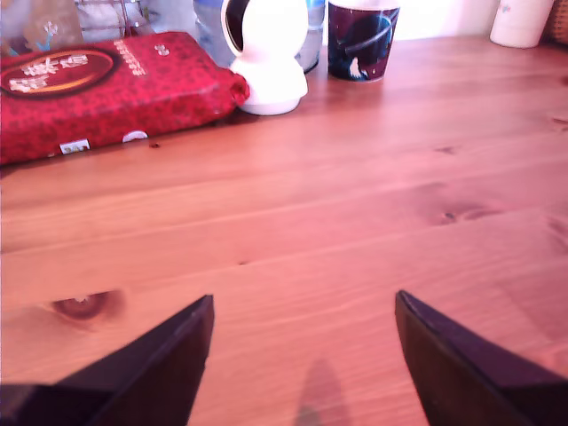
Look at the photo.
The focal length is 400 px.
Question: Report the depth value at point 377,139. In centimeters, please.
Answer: I'd estimate 36.6 centimeters.

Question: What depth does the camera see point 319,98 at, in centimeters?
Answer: I'd estimate 44.5 centimeters.

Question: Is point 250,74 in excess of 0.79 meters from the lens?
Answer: no

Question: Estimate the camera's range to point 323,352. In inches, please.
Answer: I'd say 7.6 inches.

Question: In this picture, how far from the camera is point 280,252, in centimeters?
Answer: 24.7 centimeters, roughly.

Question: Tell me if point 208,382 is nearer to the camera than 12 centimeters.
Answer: no

